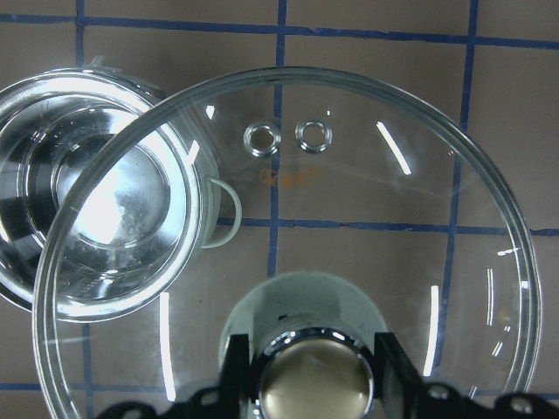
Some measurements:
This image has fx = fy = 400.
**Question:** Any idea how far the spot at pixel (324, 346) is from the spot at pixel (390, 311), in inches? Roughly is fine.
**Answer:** About 17 inches

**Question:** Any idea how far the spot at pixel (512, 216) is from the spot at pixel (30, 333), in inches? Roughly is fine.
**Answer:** About 23 inches

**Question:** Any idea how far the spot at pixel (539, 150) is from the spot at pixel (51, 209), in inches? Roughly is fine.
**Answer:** About 24 inches

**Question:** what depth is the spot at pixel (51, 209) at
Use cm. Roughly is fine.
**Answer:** About 46 centimetres

